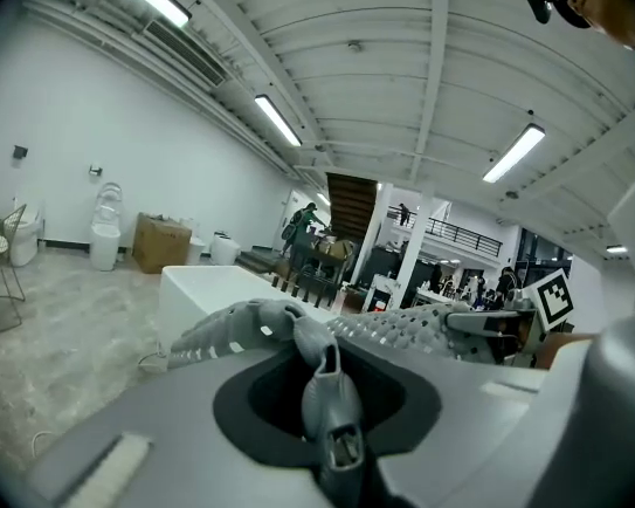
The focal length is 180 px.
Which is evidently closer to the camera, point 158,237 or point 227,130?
point 158,237

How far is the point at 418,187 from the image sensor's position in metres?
3.17

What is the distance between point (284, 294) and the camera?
1.37 metres

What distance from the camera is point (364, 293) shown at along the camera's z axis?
329.2 cm

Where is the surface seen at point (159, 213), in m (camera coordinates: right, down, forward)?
(-2.578, -0.653, 2.317)

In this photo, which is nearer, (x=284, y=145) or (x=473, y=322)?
(x=473, y=322)

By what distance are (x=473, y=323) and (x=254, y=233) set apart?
15.865 ft

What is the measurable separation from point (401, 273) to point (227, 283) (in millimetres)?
2937

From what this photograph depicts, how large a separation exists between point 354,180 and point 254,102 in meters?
2.86

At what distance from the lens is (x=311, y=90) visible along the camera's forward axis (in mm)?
1914

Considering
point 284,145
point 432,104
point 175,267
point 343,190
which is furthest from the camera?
point 343,190

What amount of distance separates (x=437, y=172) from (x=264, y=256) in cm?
434.0

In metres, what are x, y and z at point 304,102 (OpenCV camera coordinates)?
(-0.206, -2.251, 2.156)

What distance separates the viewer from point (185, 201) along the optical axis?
2.67m

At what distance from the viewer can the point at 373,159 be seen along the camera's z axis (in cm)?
328.8

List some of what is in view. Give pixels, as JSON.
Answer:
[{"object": "mat", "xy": [270, 327]}]

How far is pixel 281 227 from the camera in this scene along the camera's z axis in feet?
17.95

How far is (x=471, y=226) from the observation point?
5.53 metres
